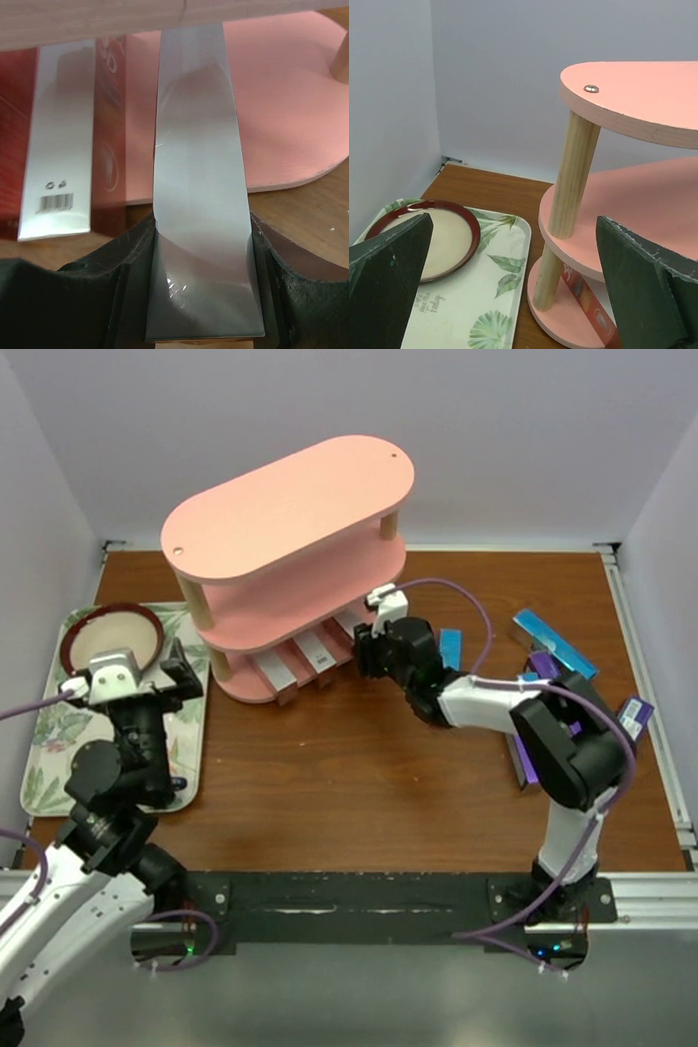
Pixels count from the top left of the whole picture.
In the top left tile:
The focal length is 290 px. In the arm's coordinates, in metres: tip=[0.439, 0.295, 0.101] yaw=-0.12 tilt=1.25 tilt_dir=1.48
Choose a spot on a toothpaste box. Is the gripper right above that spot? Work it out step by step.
Toothpaste box: pixel (197, 174)
Going straight down, the gripper lands at: (203, 213)
Offset right in the image: about 0.000 m
Offset up in the image: about 0.010 m
Image right, in the arm's axes = (cos(yaw), sin(yaw)) = (cos(-0.12), sin(-0.12)) = (0.993, -0.120)
Image up, in the arm's axes = (-sin(yaw), cos(yaw)) = (0.120, 0.993)
Move = offset right * image right + offset up * image up = 0.000 * (0.993, -0.120) + 0.010 * (0.120, 0.993) = (0.001, 0.010) m
New position = tip + move = (0.439, 0.295) + (0.001, 0.010) = (0.440, 0.305) m
Length of the move = sqrt(0.001^2 + 0.010^2) = 0.010 m
Lined up (within 0.02 m)? 0.010 < 0.02, so yes
